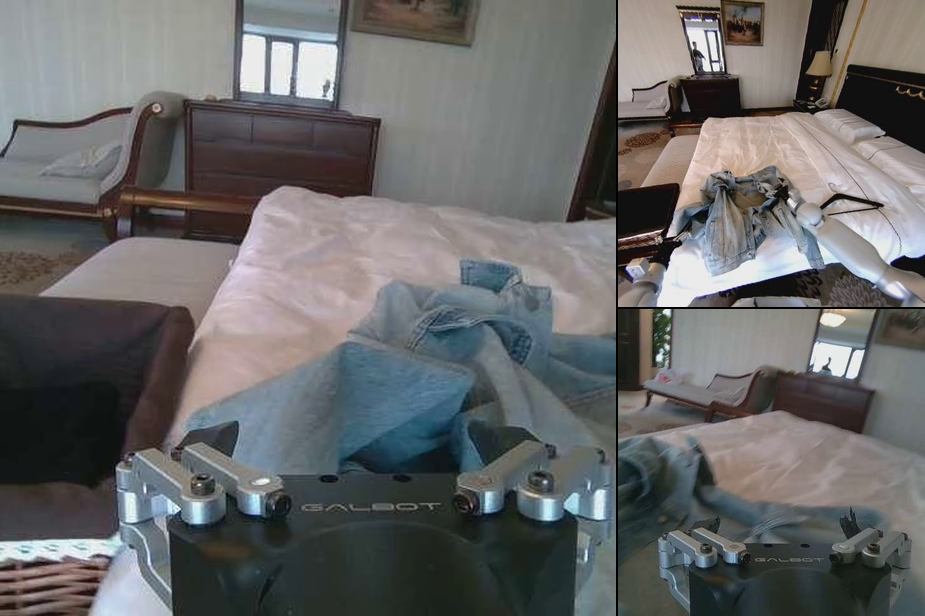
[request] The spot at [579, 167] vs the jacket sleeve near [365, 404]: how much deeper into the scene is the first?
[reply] roughly 10.7 ft
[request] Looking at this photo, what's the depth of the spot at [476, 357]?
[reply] roughly 1.4 ft
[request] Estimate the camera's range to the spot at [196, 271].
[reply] roughly 4.5 ft
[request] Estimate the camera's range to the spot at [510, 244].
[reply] roughly 4.2 ft
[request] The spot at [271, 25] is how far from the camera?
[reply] roughly 10.5 ft
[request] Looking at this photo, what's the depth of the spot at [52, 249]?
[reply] roughly 9.4 ft
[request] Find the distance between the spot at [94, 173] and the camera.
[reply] roughly 9.5 ft
